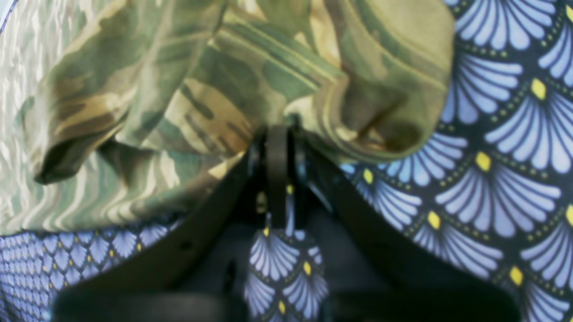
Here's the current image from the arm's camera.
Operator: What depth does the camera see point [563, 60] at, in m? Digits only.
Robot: 0.075
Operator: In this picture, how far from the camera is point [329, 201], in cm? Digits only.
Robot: 7.3
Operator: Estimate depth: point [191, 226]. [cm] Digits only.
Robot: 6.4
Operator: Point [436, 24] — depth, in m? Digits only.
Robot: 0.089
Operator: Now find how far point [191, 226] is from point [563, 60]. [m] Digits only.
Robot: 0.122
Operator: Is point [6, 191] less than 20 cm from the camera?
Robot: No.
